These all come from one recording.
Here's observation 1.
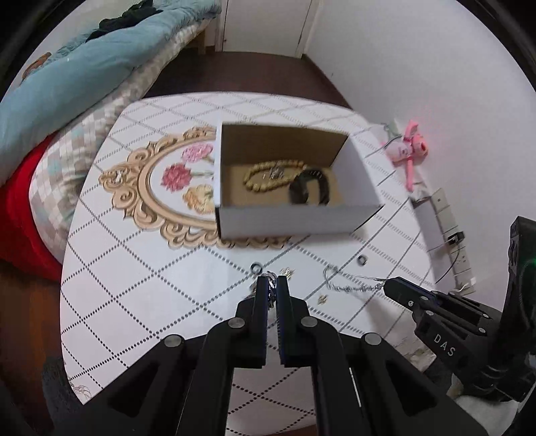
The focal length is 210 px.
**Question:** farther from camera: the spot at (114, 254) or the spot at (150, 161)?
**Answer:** spot at (150, 161)

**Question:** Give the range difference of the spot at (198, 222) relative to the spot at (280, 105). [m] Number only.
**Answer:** -0.135

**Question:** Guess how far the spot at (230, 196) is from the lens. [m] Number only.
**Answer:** 0.252

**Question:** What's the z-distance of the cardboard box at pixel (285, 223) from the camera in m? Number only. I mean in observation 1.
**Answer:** 0.210

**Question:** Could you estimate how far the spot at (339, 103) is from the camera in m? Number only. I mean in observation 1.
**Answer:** 1.254

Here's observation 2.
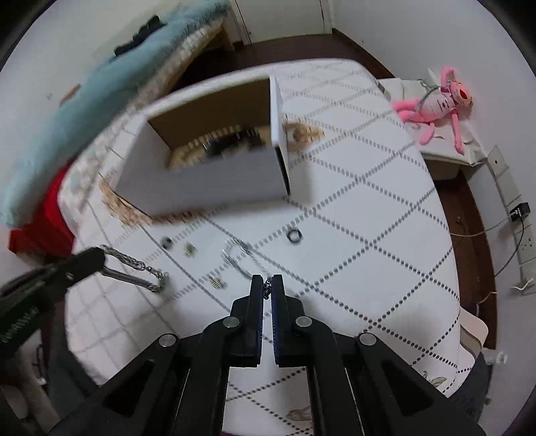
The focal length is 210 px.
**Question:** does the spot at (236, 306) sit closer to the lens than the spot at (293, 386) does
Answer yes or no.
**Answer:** yes

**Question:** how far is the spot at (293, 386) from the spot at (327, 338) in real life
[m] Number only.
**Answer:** 0.108

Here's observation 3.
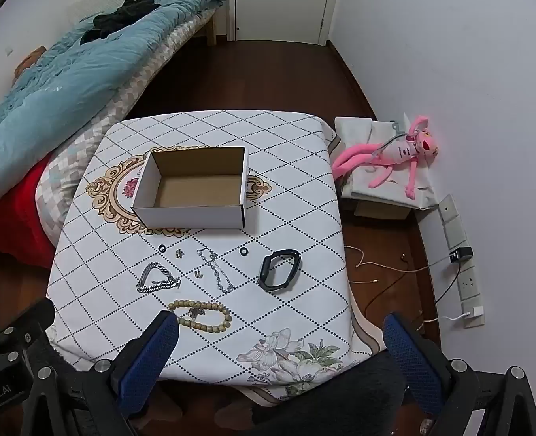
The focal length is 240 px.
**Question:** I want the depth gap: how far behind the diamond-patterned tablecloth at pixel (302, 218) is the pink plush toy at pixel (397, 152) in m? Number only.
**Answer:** 0.366

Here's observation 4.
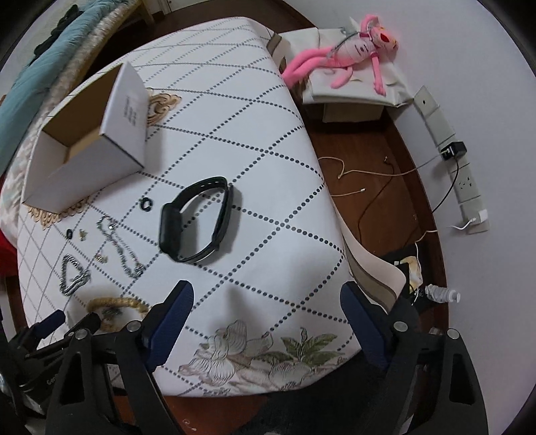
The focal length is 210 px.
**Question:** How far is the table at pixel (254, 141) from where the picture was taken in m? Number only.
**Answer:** 0.180

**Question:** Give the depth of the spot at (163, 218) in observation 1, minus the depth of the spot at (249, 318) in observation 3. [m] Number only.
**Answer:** -0.105

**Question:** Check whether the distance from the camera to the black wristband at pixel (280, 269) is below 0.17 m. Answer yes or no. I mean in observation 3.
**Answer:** no

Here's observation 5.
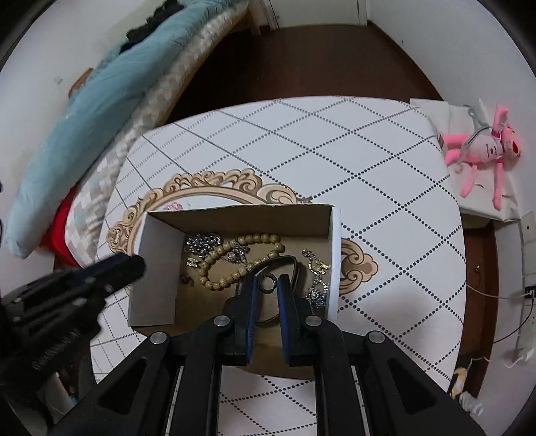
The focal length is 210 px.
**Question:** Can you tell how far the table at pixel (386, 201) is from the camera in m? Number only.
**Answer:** 0.191

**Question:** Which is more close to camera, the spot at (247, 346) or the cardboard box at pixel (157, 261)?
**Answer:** spot at (247, 346)

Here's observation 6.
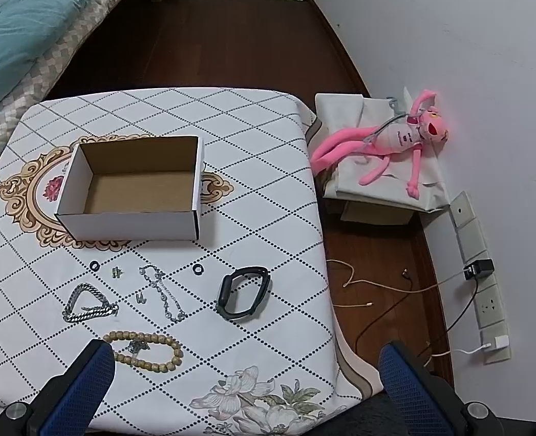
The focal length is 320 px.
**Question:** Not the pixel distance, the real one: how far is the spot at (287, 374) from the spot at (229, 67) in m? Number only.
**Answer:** 1.357

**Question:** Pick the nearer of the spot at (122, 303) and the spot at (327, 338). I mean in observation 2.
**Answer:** spot at (327, 338)

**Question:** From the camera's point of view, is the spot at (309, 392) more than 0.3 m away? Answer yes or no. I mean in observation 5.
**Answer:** no

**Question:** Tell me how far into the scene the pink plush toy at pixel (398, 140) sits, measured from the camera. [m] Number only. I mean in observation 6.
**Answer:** 0.836

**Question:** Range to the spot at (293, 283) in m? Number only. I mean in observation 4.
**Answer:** 0.160

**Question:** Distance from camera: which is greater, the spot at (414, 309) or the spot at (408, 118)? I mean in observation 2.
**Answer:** spot at (408, 118)

